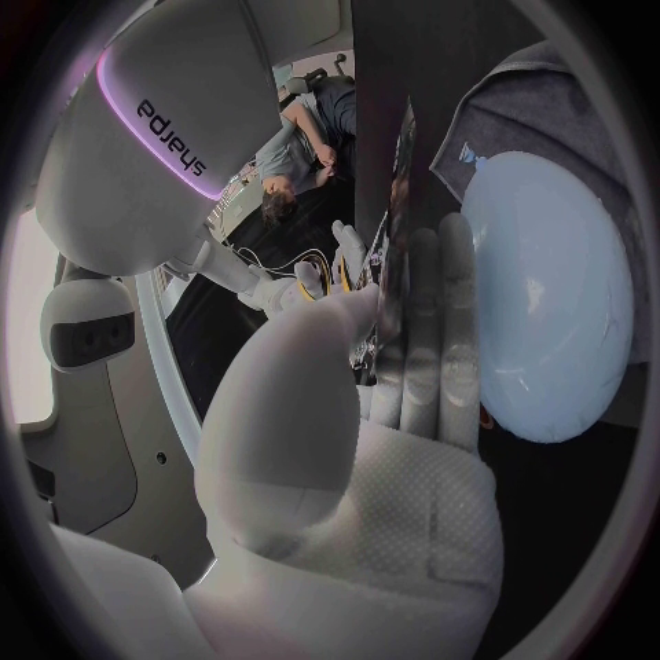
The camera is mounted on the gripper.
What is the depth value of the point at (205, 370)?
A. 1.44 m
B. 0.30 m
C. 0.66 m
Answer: A
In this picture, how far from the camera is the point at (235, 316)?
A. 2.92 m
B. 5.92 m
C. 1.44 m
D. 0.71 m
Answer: C
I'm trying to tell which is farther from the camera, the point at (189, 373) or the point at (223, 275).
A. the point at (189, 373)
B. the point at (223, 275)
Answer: A
